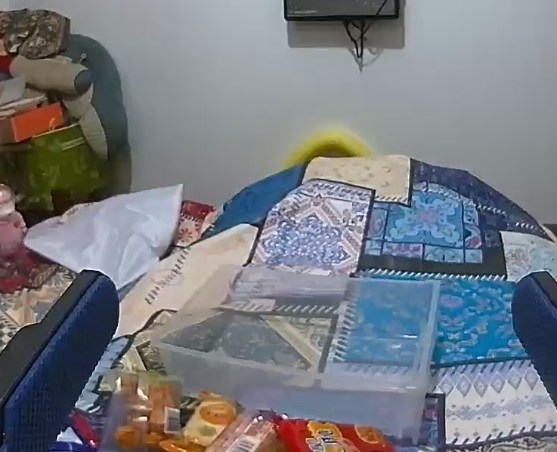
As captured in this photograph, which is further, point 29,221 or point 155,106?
point 155,106

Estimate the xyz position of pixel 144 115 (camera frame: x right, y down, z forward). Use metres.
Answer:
(-0.568, -0.448, 1.879)

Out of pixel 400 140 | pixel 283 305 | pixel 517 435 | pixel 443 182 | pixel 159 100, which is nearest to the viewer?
pixel 517 435

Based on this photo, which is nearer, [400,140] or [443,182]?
[443,182]

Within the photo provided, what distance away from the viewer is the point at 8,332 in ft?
2.494

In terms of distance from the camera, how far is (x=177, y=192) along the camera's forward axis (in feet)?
4.058

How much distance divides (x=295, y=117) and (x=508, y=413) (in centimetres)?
143.2

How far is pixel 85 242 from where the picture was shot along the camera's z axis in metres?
1.135

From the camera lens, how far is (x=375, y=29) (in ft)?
4.775

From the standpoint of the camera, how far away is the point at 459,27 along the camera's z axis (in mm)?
1359

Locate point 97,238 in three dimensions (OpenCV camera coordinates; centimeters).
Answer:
(-46.4, 4.5, 114.3)

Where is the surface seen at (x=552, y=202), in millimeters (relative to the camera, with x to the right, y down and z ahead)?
(984, -54, 1490)

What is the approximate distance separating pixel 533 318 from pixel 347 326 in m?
0.451

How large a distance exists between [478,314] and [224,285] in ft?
1.080

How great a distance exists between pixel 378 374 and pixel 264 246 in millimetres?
352

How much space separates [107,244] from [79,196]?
747 mm

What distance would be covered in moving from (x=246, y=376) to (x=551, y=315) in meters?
0.348

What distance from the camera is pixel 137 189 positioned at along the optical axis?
203.0cm

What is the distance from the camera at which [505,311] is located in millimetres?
539

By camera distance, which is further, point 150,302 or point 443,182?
point 443,182

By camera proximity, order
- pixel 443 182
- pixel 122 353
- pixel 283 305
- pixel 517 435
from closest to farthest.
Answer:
pixel 517 435 < pixel 122 353 < pixel 283 305 < pixel 443 182

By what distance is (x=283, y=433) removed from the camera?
320mm

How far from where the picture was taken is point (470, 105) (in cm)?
145.5
